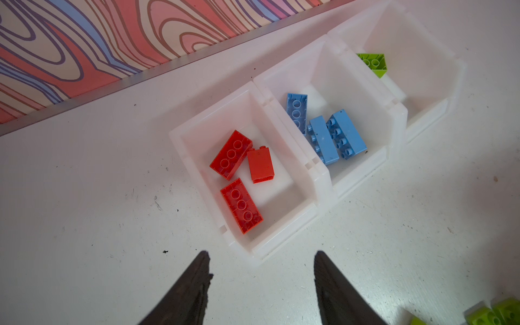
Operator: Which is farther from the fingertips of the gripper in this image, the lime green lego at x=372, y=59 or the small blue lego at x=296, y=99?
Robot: the lime green lego
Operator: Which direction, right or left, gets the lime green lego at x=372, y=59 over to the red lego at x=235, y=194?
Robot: left
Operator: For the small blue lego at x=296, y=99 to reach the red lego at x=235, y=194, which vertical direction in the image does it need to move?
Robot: down
